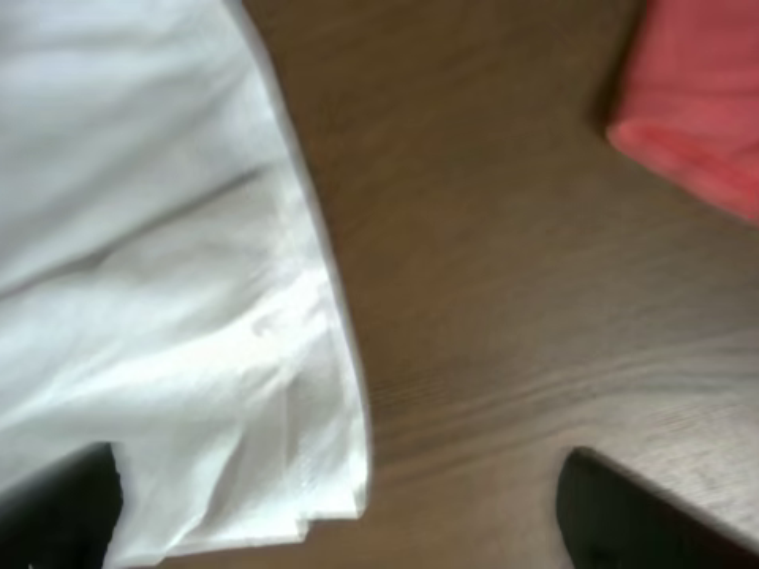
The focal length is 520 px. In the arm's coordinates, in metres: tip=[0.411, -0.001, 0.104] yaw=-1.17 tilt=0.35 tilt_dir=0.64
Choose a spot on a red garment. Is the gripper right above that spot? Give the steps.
Red garment: pixel (731, 120)
Going straight down, the gripper lands at: (363, 344)
Offset right in the picture ≈ 0.132 m
Offset up in the picture ≈ 0.086 m
Picture right, in the arm's axes = (cos(yaw), sin(yaw)) = (cos(-1.17), sin(-1.17)) = (0.390, -0.921)
Picture up, in the arm's axes = (-sin(yaw), cos(yaw)) = (0.921, 0.390)
Move = offset right * picture right + offset up * picture up = 0.132 * (0.390, -0.921) + 0.086 * (0.921, 0.390) = (0.131, -0.088) m
Target = tip + move = (0.411, -0.001) + (0.131, -0.088) = (0.542, -0.089) m
Distance to move = sqrt(0.131^2 + (-0.088)^2) = 0.158 m
Lined up (within 0.02 m)? 0.158 >= 0.02, so no
